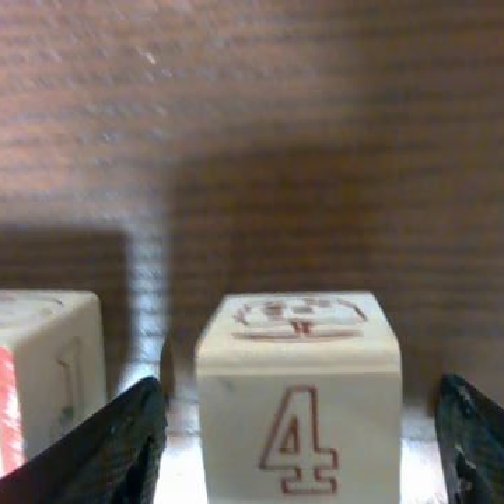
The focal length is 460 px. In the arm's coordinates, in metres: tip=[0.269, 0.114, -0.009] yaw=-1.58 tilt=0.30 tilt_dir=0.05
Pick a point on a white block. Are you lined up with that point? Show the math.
White block: pixel (298, 350)
Where the gripper would land: (291, 416)
Error right in the image ≈ 0.002 m
Error up in the image ≈ 0.022 m
Image right, in the arm's axes = (cos(yaw), sin(yaw)) = (cos(-1.58), sin(-1.58)) = (-0.009, -1.000)
Image up, in the arm's axes = (-sin(yaw), cos(yaw)) = (1.000, -0.009)
Move = error right × image right + error up × image up = 0.002 × (-0.009, -1.000) + 0.022 × (1.000, -0.009) = (0.022, -0.002) m
Goal = tip + move = (0.269, 0.114) + (0.022, -0.002) = (0.291, 0.112) m
Length of the move = √(0.022² + (-0.002)²) = 0.022 m
Lined up (within 0.02 m)? 0.022 ≥ 0.02, so no
